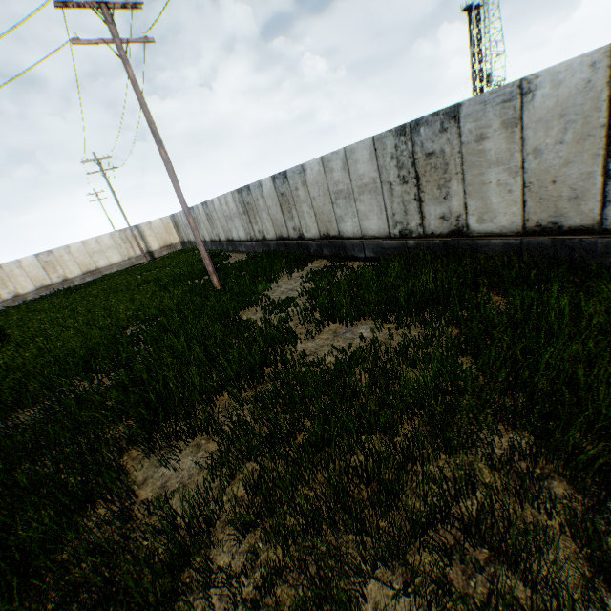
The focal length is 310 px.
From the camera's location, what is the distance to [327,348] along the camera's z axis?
6.24 meters

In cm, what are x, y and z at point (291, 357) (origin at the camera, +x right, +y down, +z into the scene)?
(-27, 101, 592)

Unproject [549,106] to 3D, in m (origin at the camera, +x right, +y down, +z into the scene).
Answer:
(4.35, -3.55, 5.45)

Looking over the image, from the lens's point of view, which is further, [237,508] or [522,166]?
[522,166]

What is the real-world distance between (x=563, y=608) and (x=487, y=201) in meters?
6.97

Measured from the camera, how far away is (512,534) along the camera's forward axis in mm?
2307

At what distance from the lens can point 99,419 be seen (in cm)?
570

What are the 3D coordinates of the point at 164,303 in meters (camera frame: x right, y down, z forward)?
(-5.38, -0.09, 11.68)

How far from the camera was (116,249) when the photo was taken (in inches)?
1188

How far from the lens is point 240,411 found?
505 cm

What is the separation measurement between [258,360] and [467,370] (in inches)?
143

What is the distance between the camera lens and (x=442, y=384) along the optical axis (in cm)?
410

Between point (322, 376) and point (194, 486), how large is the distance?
238 centimetres

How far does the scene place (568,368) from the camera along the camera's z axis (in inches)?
137

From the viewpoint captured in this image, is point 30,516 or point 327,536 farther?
point 30,516

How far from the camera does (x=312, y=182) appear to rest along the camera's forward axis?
37.7ft

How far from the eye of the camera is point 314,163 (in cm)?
1095

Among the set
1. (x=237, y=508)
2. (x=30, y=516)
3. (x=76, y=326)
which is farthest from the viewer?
(x=76, y=326)

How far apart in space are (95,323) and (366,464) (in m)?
13.0

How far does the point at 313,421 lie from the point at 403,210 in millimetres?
6950

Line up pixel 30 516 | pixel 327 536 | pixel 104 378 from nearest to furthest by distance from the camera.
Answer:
pixel 327 536 → pixel 30 516 → pixel 104 378

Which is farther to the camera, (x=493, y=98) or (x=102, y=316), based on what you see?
(x=102, y=316)

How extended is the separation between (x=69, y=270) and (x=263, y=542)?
110ft
